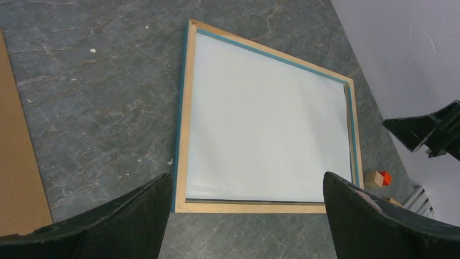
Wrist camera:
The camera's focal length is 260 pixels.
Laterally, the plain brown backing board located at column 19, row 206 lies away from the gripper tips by 27 cm to the left.
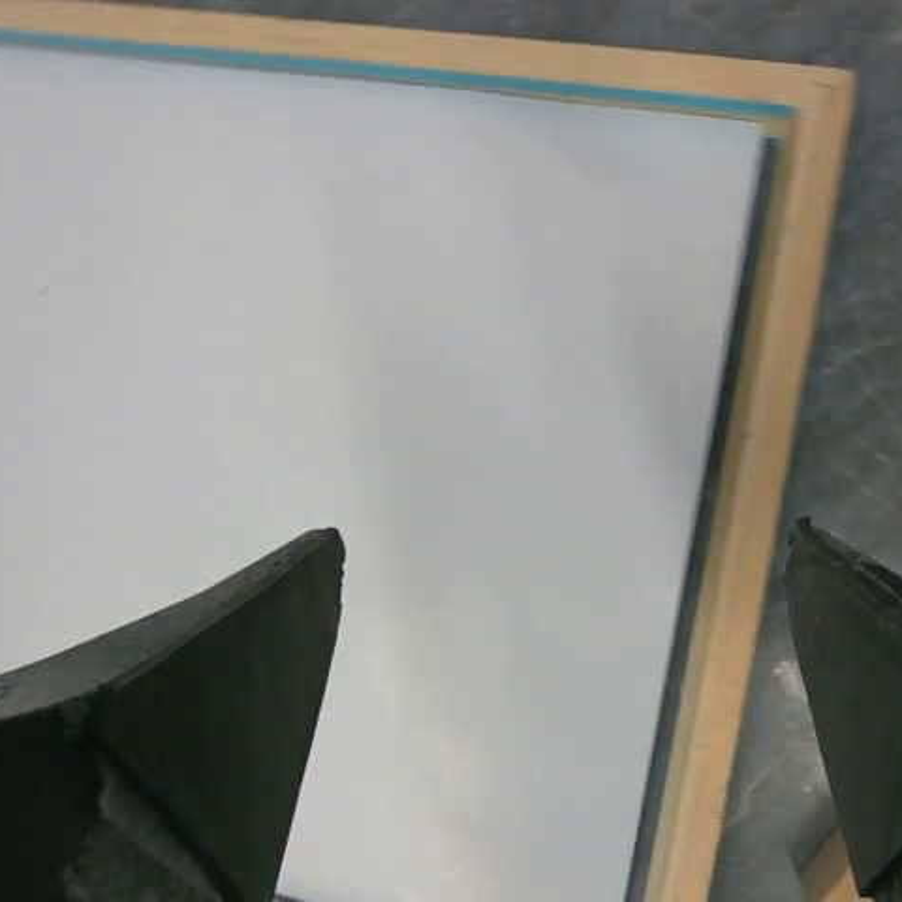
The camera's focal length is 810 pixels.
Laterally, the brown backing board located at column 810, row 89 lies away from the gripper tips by 8 cm to the right.
